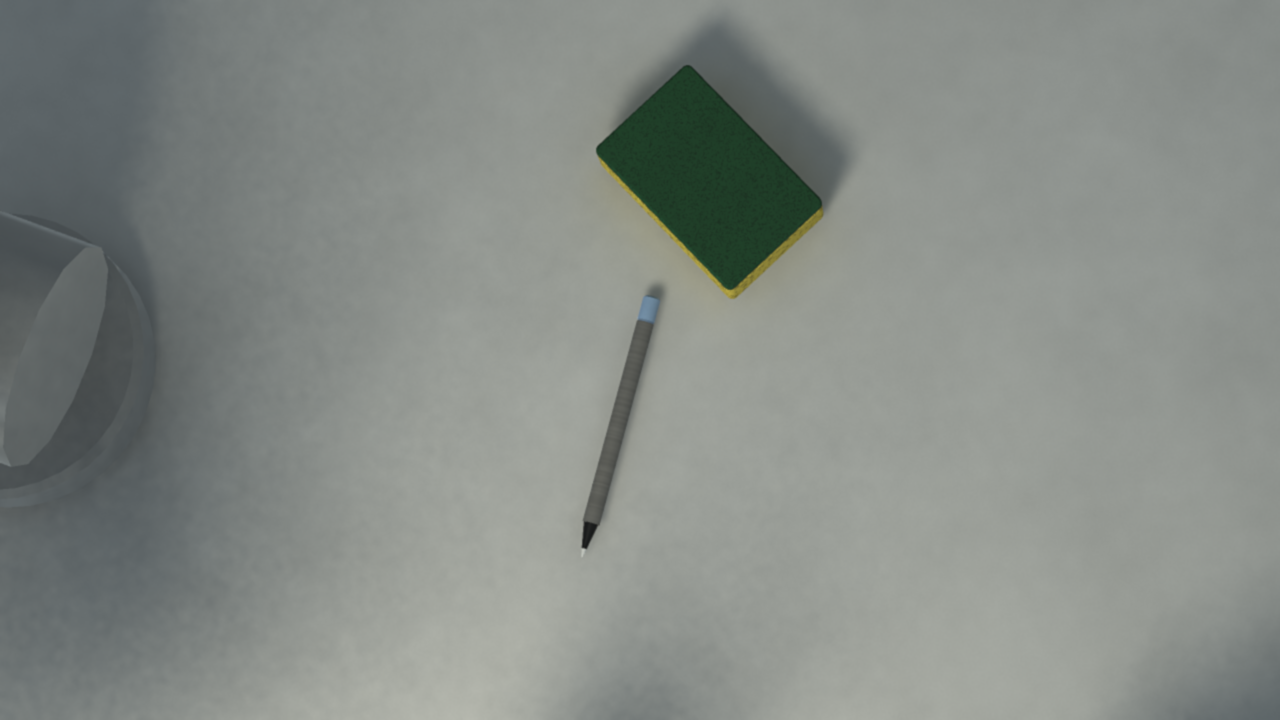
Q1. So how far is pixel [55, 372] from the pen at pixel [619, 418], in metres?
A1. Best guess: 0.27 m.

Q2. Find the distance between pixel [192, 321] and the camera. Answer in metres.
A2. That's 1.78 m.

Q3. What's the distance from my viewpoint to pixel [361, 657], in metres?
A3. It's roughly 1.75 m from the lens.

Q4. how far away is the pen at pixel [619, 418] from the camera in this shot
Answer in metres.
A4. I'd estimate 1.75 m.

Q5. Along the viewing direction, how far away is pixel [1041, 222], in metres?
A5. Close to 1.76 m.

